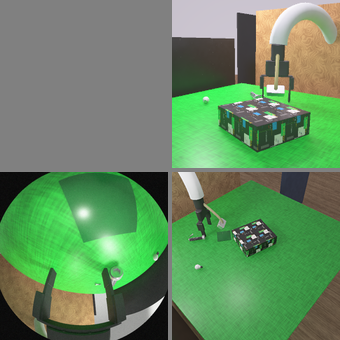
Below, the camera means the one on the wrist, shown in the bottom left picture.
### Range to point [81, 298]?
~42.1 centimeters

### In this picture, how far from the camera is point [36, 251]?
~7.4 centimeters

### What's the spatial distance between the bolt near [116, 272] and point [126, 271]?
~7.8 centimeters

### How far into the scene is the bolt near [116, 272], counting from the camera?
~10.2 centimeters

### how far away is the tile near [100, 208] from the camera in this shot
~4.0 centimeters

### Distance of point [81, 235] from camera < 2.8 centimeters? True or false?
False

